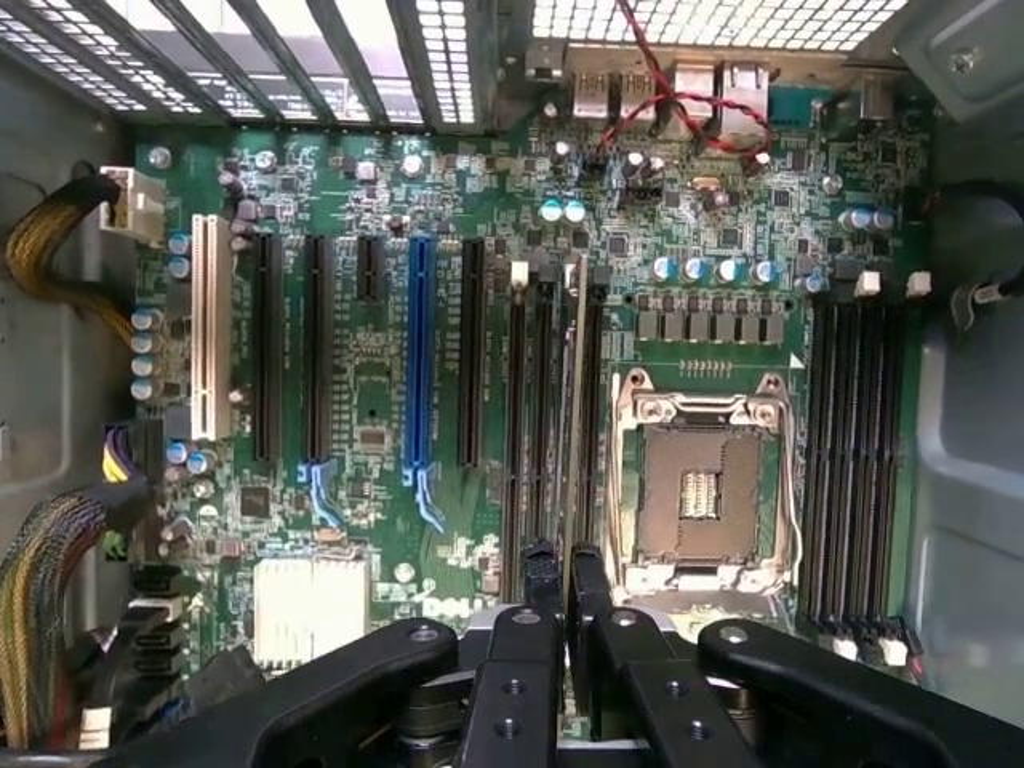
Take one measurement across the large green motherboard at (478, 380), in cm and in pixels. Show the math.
Real span ≈ 27.3 cm
Edge pixels: (140, 403), (813, 358)
Span in pixels = √((813 - 140)² + (403 - 358)²) = 675 px
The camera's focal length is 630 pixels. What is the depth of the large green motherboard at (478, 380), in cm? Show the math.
Depth = focal length · real span / span in pixels = 630 · 27.3 / 675 = 25.5 cm
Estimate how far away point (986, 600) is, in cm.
22.3
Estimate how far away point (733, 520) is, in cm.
25.9
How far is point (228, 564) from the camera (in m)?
0.26
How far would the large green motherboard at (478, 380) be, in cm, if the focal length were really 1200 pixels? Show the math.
Depth = focal length · real span / span in pixels = 1200 · 27.3 / 675 = 48.5 cm
